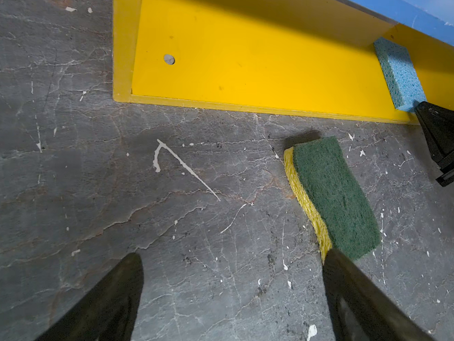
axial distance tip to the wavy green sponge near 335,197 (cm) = 11.3
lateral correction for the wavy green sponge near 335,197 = right
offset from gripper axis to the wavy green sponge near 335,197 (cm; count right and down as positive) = 9.8, 6.1
